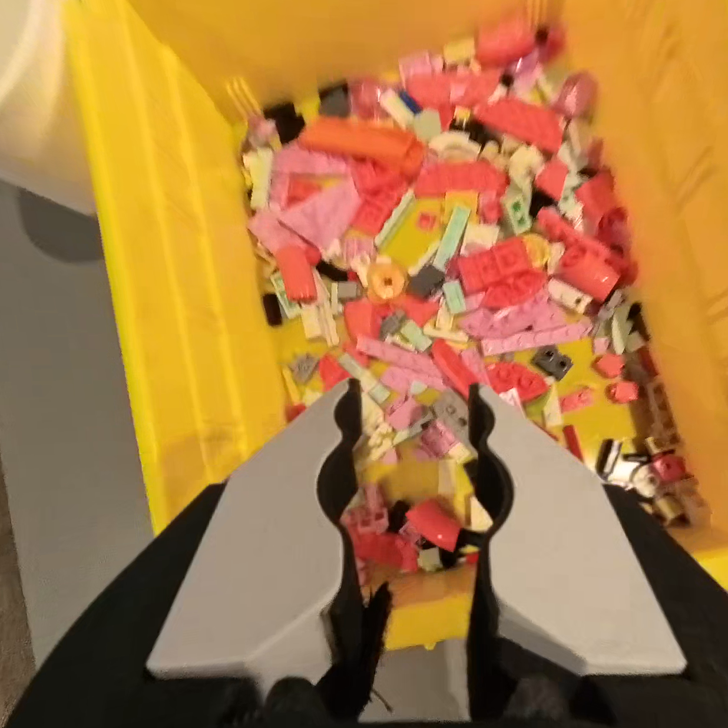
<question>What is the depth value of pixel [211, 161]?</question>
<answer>Approximately 26.1 cm.</answer>
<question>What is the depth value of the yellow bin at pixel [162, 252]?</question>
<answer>Approximately 20.0 cm.</answer>
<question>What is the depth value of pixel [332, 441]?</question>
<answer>Approximately 10.6 cm.</answer>
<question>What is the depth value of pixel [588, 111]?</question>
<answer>Approximately 24.2 cm.</answer>
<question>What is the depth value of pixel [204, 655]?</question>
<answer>Approximately 6.1 cm.</answer>
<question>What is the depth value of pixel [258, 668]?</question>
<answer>Approximately 5.9 cm.</answer>
